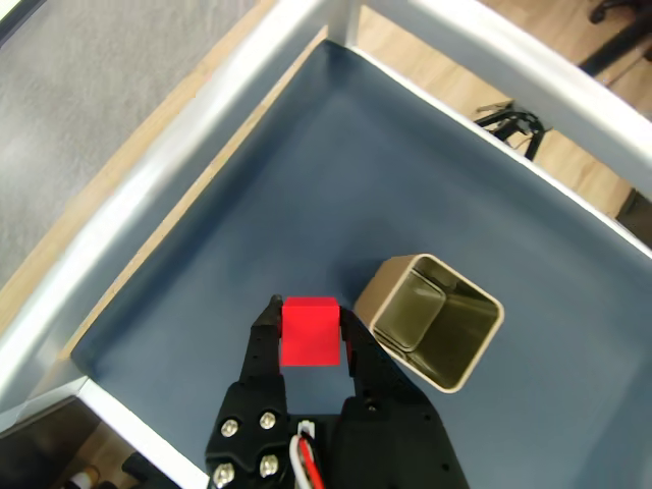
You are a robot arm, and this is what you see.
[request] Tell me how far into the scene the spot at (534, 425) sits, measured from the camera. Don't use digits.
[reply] nine inches
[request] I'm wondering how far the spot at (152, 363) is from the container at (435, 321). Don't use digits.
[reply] eleven inches
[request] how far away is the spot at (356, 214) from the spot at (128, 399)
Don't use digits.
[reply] eleven inches
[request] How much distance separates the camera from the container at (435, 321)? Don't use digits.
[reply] ten inches
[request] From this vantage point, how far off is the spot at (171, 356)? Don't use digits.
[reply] nine inches
